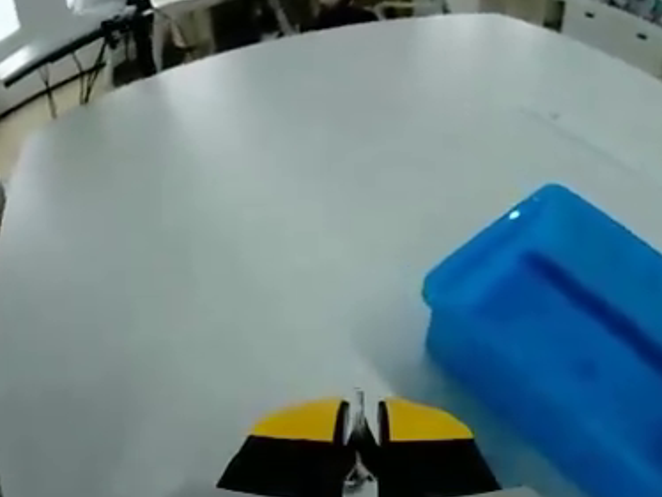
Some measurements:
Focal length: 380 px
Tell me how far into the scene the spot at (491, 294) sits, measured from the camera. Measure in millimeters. ~202 millimeters
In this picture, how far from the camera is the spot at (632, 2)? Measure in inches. ~113.1 inches
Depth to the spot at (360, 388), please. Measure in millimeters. ~175 millimeters
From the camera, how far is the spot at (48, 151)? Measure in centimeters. ~38.1 centimeters
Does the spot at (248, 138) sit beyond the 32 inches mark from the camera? No
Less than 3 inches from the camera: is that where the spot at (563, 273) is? No
